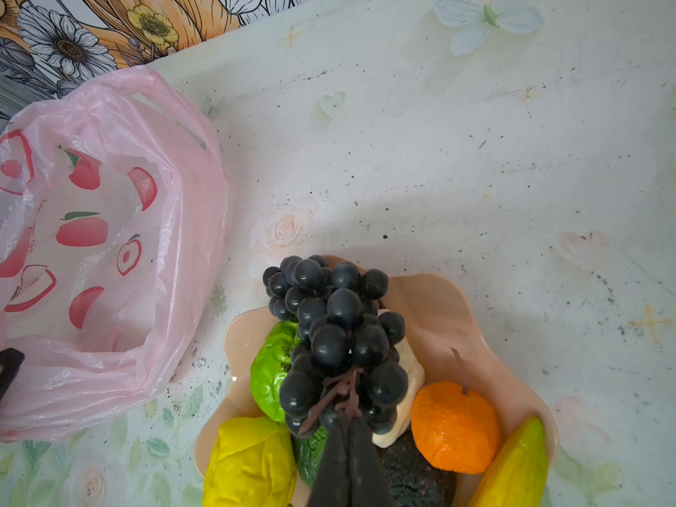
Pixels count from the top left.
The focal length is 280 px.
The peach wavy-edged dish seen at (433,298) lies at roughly 20.4 centimeters from the camera.
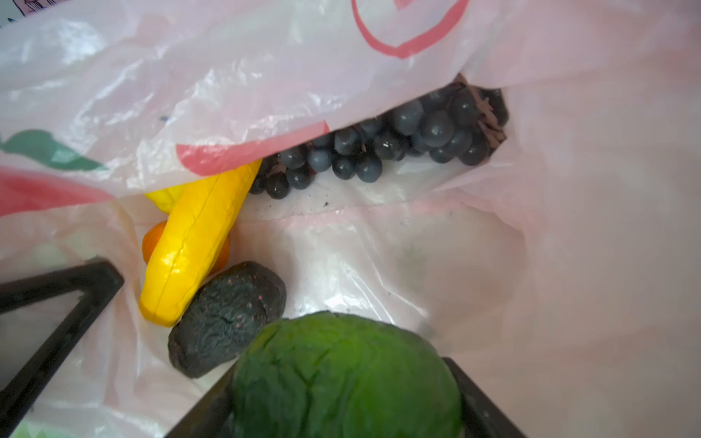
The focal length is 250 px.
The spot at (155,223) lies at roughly 17.4 centimeters from the camera.
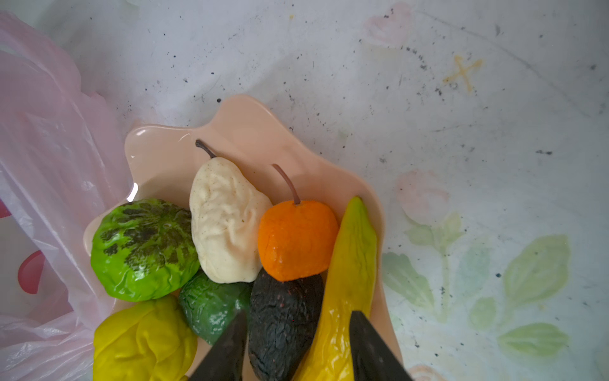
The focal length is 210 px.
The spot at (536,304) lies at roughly 14.9 centimeters from the camera.
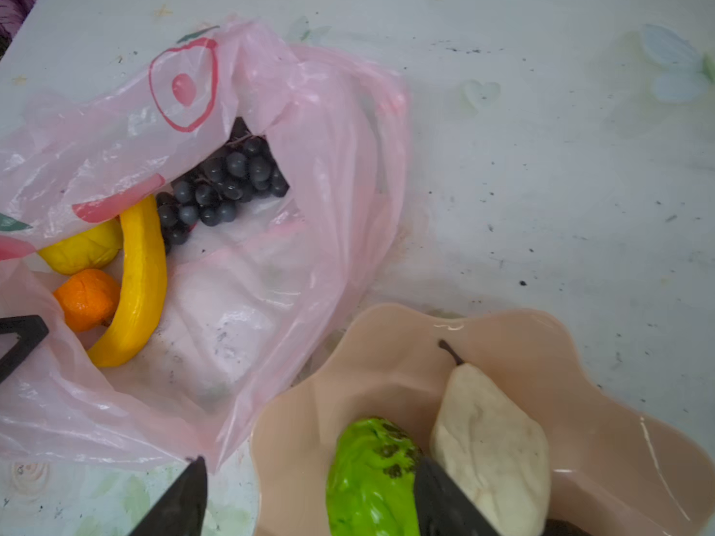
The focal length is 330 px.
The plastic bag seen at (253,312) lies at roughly 27.6 centimeters from the camera.
